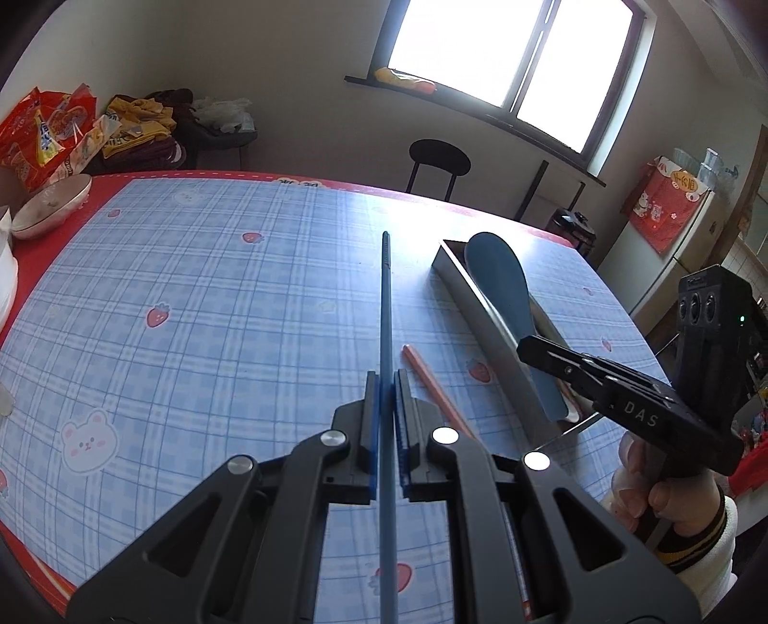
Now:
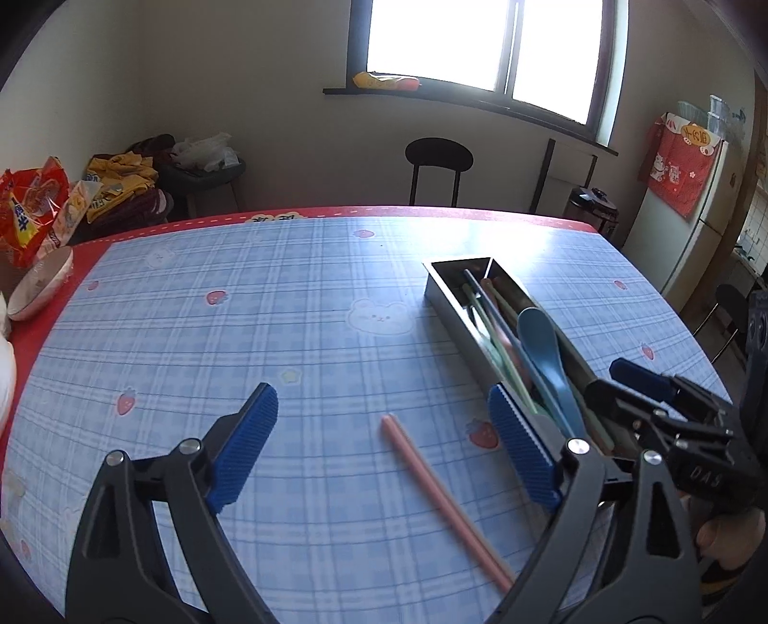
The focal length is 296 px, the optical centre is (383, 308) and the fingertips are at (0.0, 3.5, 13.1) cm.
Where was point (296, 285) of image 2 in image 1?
[326, 239]
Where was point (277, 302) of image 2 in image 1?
[310, 249]
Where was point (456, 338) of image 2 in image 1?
[459, 299]
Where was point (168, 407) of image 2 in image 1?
[207, 321]
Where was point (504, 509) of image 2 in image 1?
[497, 428]
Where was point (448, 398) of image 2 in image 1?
[452, 341]
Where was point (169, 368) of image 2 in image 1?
[207, 289]
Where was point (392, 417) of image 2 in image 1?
[411, 347]
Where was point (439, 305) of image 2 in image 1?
[446, 273]
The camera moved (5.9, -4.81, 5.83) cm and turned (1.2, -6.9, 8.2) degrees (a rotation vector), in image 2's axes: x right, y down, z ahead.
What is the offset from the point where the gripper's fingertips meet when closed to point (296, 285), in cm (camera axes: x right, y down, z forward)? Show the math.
Match in image 1: (326, 239)
Lens distortion: small
Without the rotation = (326, 239) rotated by (-1.2, 6.9, -8.2) degrees = (354, 253)
Shift in x = 354 − 296 = 58 px
Pixels from centre = 354 − 383 = -29 px
Depth = (focal length × move right − pixels from centre × move ahead) / shift = (296 × 5.9 − (-29) × 5.83) / 58 = (1746.4 − (-169.07)) / 58 = 1915.47 / 58 = 33.0 cm
Right of the camera ≈ -10.1 cm
Down from the camera ≈ -2.7 cm
From the fingertips = (right, down, depth) − fingertips = (-10.1, -2.7, 33.0) − (0.0, 3.5, 13.1) = (-10.1, -6.2, 19.9) cm
Between the fingers? no
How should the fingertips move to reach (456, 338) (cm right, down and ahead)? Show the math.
Match in image 1: (459, 299)
Lens distortion: small
Without the rotation = (459, 299) rotated by (-1.2, 6.9, -8.2) degrees = (496, 291)
Shift in y = 291 − 338 = -47 px
Pixels from centre = 291 − 308 = -17 px
Depth = (focal length × move down − pixels from centre × move ahead) / shift = (296 × (-4.81) − (-17) × 5.83) / (-47) = (-1423.76 − (-99.11)) / (-47) = -1324.65 / (-47) = 28.2 cm
Right of the camera ≈ 7.1 cm
Down from the camera ≈ 2.9 cm
From the fingertips = (right, down, depth) − fingertips = (7.1, 2.9, 28.2) − (0.0, 3.5, 13.1) = (7.1, -0.6, 15.1) cm
Between the fingers? no
